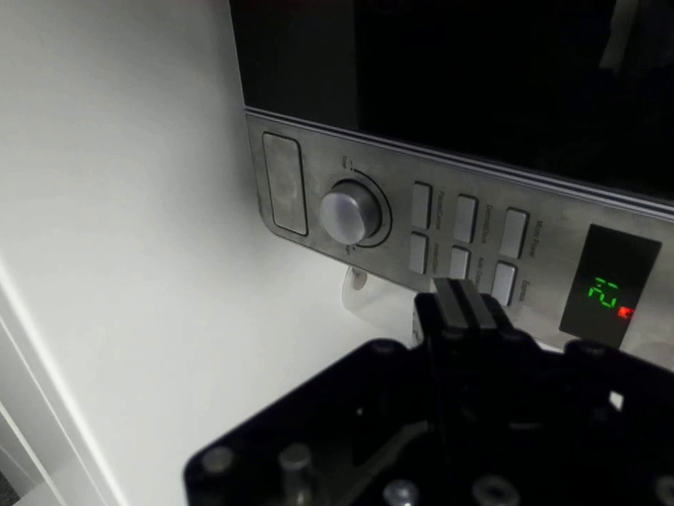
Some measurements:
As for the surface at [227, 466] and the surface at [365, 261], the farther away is the surface at [365, 261].
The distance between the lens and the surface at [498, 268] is 21.0 cm.
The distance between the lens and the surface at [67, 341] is 24.2 cm.
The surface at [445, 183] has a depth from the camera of 20.9 cm.
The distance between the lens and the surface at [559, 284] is 19.6 cm.
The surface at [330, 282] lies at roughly 41.2 cm from the camera.
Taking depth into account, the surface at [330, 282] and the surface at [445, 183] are 21.5 cm apart.
